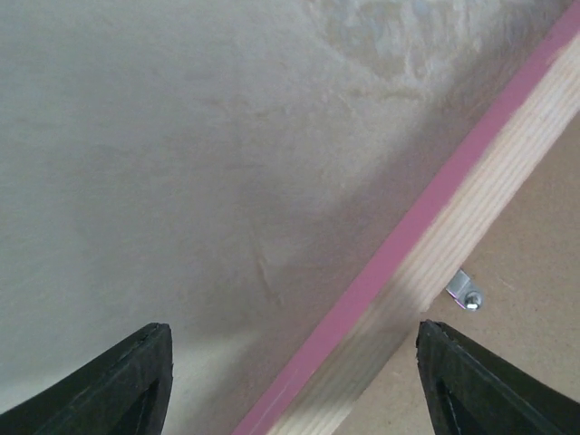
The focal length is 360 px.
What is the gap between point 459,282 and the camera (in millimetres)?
108

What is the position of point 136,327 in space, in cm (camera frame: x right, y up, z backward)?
(-4.7, -3.3, -10.6)

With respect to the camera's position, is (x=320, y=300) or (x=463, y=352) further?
(x=320, y=300)

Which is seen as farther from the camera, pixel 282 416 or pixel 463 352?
pixel 282 416

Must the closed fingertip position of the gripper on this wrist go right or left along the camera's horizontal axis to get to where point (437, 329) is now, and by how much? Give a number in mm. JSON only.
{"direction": "right", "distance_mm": 34}

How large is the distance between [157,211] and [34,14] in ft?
0.216

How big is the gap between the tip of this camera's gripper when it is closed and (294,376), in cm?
1.7

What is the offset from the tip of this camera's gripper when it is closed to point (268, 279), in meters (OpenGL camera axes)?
(-0.008, 0.015, -0.016)

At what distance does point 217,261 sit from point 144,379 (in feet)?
0.130

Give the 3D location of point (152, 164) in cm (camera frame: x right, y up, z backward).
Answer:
(-4.2, 1.6, -10.6)

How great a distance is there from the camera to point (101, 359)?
0.232ft

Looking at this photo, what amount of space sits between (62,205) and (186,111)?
45 mm

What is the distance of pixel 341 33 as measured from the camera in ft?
0.370

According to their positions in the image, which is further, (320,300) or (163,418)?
(320,300)

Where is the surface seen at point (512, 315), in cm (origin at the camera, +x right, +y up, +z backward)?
(7.2, -3.2, -11.4)

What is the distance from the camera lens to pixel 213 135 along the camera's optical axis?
0.355ft

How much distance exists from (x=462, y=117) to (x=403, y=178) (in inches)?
1.17

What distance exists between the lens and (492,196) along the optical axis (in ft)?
0.334

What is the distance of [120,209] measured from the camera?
0.345 feet

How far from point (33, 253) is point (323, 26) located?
0.112m

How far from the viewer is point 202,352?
109mm

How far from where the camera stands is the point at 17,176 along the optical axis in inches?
3.98

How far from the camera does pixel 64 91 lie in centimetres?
10.2

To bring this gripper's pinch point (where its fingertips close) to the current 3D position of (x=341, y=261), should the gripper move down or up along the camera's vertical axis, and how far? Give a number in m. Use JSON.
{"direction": "up", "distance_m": 0.020}
